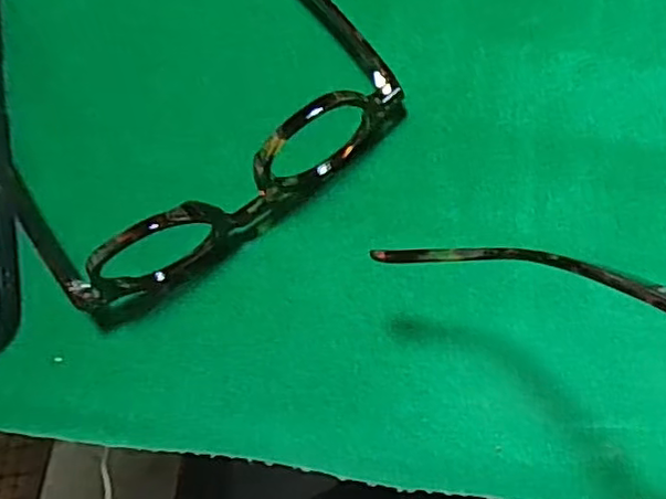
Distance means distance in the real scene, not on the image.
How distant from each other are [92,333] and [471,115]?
0.539 feet

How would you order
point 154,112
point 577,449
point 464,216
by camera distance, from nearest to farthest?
point 577,449, point 464,216, point 154,112

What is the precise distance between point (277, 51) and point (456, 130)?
7.8cm

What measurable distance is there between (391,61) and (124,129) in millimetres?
106

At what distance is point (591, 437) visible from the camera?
0.227 meters

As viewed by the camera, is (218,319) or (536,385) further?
(218,319)

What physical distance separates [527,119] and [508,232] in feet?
0.141

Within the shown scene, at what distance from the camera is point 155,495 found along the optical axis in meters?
0.901

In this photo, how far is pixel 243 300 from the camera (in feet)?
0.887

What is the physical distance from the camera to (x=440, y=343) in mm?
248

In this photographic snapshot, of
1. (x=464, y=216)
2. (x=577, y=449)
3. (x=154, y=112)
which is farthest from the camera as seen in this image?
(x=154, y=112)

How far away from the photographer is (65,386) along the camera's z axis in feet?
0.923

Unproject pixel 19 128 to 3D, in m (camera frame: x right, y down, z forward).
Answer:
(-0.117, -0.046, 0.296)

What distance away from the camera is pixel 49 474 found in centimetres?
82.8

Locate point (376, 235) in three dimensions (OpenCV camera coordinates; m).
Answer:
(0.017, -0.005, 0.258)

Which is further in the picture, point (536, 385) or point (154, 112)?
point (154, 112)

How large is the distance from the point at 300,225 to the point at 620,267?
0.391 feet

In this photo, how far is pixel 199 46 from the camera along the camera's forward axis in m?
0.289

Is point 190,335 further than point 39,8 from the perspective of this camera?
No

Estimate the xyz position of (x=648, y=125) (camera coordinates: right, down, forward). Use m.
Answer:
(0.115, -0.045, 0.235)

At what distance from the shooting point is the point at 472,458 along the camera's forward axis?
235 mm

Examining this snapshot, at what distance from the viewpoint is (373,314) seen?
10.08 inches

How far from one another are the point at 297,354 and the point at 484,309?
0.233 feet
